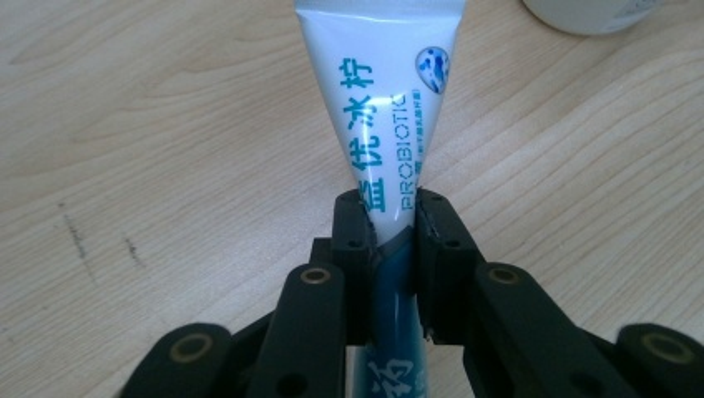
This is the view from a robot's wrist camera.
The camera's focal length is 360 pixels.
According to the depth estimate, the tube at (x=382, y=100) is 80 millimeters from the camera.
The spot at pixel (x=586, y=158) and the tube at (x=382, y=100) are 129 millimeters apart.
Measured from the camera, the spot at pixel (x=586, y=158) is 162 millimeters away.
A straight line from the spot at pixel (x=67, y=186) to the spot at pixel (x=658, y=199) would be 270 millimeters long.
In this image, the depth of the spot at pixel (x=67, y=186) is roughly 169 millimeters.
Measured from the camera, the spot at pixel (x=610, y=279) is 152 millimeters away.
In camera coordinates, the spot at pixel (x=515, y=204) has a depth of 159 millimeters.
